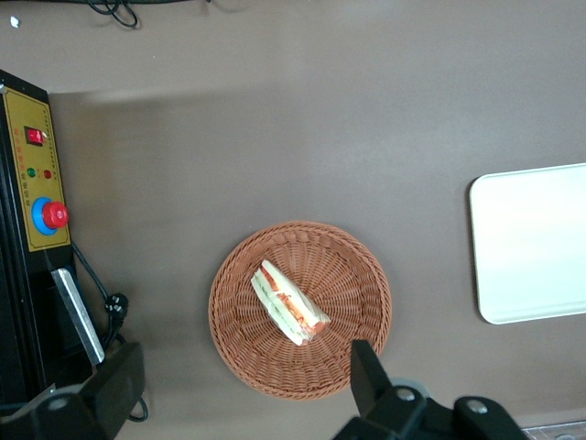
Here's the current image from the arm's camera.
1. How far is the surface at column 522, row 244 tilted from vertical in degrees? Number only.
89
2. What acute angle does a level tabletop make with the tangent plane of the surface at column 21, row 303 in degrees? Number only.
25
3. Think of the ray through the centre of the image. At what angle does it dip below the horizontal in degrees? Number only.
87
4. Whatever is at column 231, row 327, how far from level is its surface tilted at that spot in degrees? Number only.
54
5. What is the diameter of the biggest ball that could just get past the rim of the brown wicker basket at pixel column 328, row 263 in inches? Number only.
11
